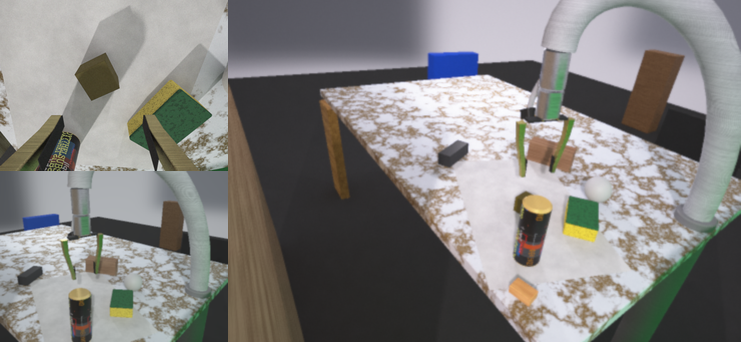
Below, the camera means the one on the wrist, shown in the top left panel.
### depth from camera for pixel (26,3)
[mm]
I'd say 173 millimeters.

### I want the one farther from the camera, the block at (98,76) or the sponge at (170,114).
The sponge sits farther back.

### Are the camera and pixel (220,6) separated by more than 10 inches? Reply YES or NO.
NO.

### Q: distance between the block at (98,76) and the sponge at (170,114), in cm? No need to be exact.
About 11 centimeters.

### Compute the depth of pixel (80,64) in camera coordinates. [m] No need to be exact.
Roughly 0.21 meters from the viewpoint.

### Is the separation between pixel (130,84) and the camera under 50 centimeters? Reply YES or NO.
YES.

